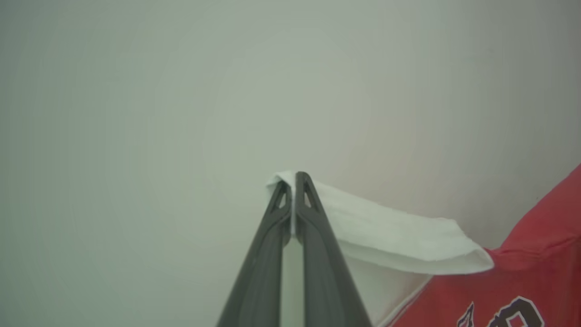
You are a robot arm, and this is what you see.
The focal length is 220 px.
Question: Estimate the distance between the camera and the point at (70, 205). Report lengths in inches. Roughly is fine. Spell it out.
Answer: Nine inches

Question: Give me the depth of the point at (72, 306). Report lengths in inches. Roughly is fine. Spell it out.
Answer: Nine inches

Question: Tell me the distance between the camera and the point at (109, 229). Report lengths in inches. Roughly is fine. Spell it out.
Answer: Ten inches

